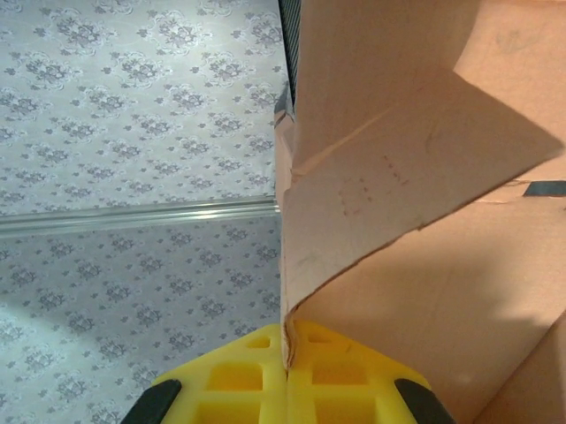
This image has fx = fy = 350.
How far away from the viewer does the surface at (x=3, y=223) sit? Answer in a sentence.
The range from the camera to the surface at (x=3, y=223) is 0.756 m.
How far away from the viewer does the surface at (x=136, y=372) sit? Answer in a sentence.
The range from the camera to the surface at (x=136, y=372) is 0.646 m.
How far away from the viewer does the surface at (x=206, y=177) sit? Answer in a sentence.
The range from the camera to the surface at (x=206, y=177) is 0.759 m.
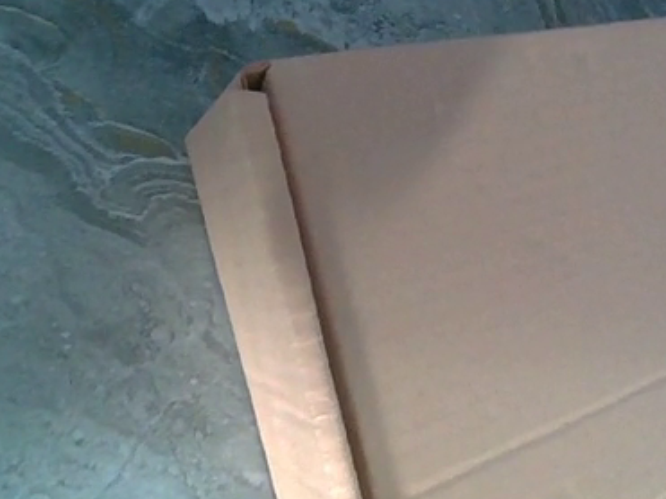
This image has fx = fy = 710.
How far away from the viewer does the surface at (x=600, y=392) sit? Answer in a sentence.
The range from the camera to the surface at (x=600, y=392) is 0.140 m.
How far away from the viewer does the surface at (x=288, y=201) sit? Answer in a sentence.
The range from the camera to the surface at (x=288, y=201) is 0.117 m.
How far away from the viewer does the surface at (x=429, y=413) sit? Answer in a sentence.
The range from the camera to the surface at (x=429, y=413) is 0.124 m.
